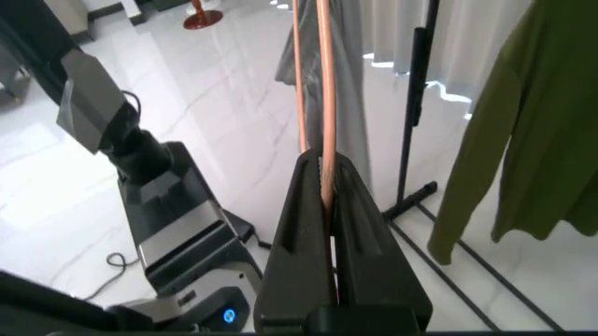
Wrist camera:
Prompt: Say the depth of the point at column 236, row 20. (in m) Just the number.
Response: 2.828

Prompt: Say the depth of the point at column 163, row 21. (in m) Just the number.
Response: 3.088

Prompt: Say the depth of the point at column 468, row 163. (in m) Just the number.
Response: 0.562

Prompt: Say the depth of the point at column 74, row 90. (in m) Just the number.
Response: 0.424

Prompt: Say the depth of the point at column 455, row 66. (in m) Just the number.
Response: 1.524

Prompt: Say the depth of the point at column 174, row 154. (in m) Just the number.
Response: 0.610

